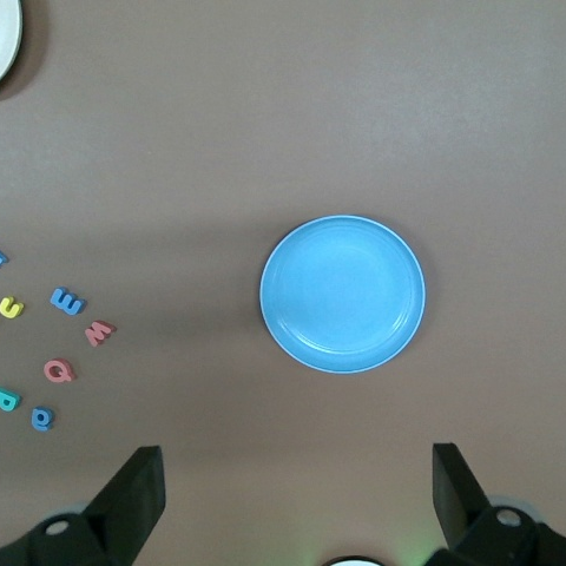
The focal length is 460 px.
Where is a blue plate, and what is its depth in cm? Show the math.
Position in the image: (341, 294)
Edges: (260, 294), (426, 294)
Size in pixels = 426 - 260 = 166 px
Physical size ≈ 20.0 cm
Depth = focal length × physical size / size in pixels = 460 × 20.0 / 166 = 55.4 cm
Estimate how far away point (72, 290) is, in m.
0.583
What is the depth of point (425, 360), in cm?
59.1
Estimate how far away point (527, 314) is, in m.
0.569
